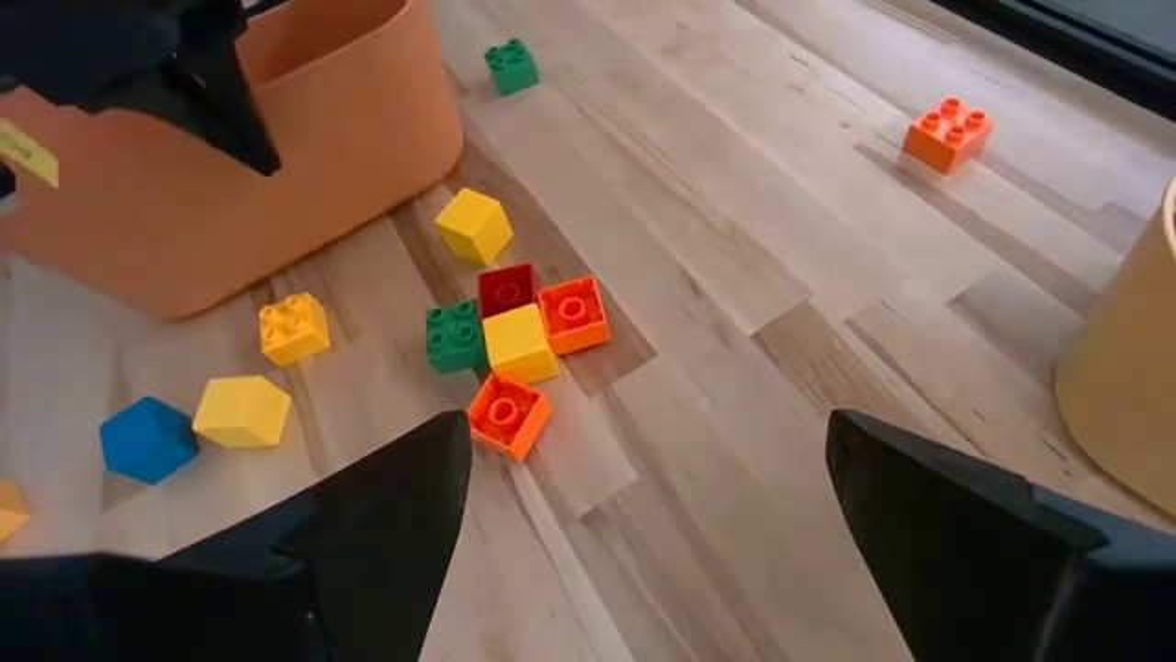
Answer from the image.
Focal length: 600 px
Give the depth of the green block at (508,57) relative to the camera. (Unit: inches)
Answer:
Roughly 17.4in from the viewpoint.
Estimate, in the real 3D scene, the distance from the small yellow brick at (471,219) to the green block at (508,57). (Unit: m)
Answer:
Estimated: 0.166m.
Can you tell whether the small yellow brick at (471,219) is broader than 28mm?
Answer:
Yes
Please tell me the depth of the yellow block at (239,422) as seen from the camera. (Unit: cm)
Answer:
30.3cm.
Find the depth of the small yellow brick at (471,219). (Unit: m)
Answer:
0.349m, roughly.
